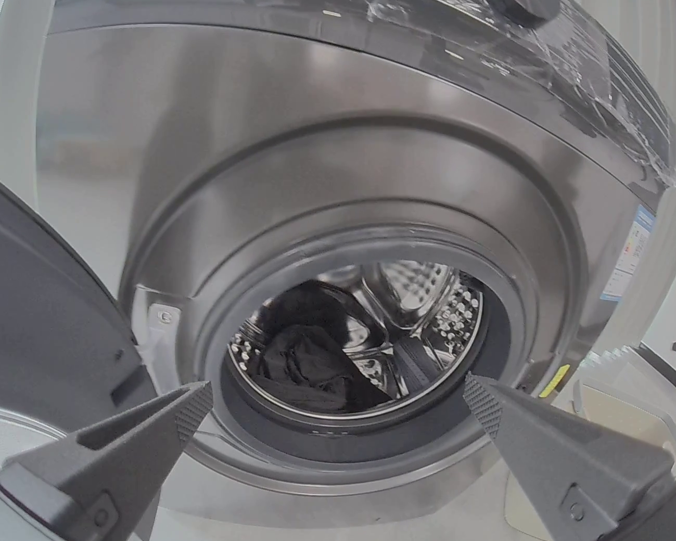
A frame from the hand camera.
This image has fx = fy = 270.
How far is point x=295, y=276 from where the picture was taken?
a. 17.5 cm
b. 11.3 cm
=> a. 17.5 cm
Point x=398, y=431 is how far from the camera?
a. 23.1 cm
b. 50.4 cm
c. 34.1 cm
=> c. 34.1 cm
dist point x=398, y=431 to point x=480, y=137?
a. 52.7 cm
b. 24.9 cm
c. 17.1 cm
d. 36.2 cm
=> d. 36.2 cm
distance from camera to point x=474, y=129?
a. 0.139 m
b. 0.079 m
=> a. 0.139 m
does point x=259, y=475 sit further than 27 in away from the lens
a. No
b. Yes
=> a. No
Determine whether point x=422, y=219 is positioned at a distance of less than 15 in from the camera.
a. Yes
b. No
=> a. Yes
